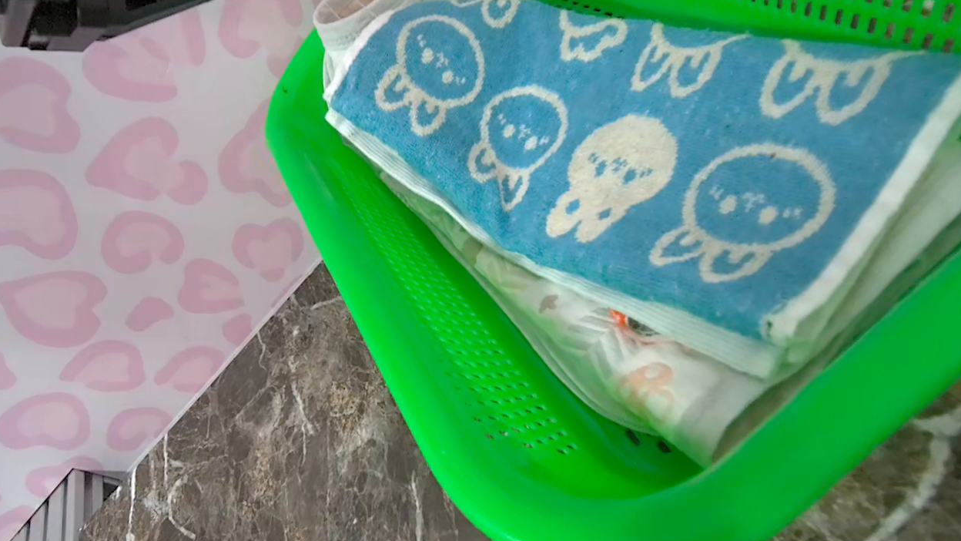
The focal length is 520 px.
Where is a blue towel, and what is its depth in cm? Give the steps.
Location: (701, 169)
Edges: (369, 134), (900, 203)
Size in the image = sqrt((900 - 369)^2 + (203 - 134)^2) = 535 px
Actual size: about 23.5 cm
Distance = focal length * actual size / size in the image = 520 * 23.5 / 535 = 22.8 cm
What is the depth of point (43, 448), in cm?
48.1
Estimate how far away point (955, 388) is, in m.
0.175
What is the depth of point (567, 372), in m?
0.242
